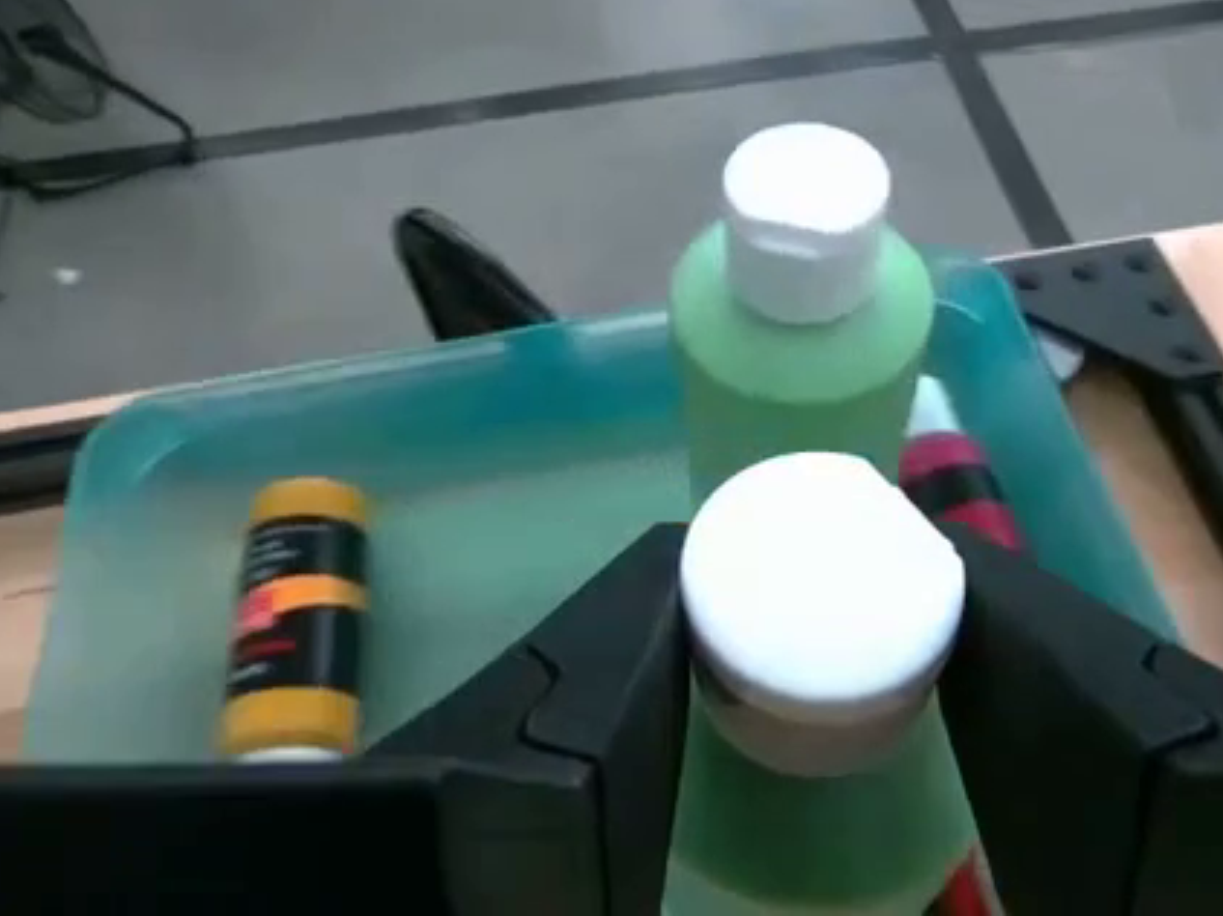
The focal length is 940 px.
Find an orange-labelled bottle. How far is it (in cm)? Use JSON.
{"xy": [294, 610], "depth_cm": 26.2}
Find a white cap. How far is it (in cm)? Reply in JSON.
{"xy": [821, 592], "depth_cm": 8.7}
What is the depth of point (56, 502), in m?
0.311
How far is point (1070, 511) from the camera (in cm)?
25.9
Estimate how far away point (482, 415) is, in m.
0.304
